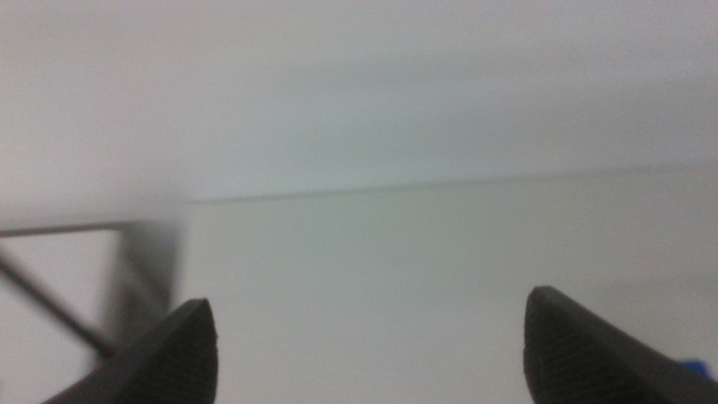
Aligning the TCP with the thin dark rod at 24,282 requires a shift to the left.
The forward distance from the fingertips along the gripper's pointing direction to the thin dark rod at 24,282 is 294 mm.
